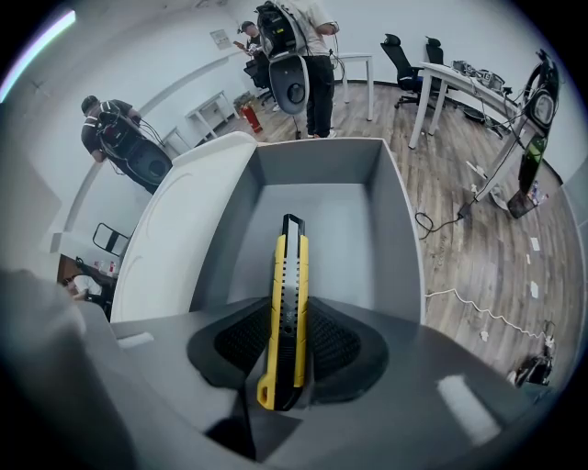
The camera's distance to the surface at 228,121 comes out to 242 centimeters.
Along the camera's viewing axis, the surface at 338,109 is 141 centimeters out.
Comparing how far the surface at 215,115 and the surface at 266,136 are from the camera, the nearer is the surface at 266,136.
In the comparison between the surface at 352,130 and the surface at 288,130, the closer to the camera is the surface at 352,130.
